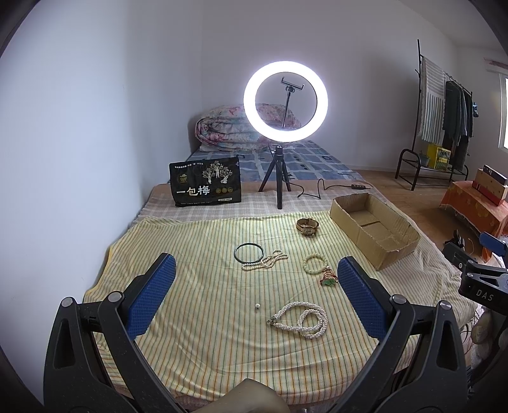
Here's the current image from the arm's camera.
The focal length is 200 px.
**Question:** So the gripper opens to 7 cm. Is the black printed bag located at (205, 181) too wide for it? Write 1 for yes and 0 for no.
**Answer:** 1

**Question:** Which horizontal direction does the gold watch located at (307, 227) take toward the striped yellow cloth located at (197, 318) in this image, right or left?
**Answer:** Left.

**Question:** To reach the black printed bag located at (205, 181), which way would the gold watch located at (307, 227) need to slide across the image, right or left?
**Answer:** Left.

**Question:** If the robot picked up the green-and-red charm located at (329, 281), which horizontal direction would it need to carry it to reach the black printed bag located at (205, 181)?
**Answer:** Left.

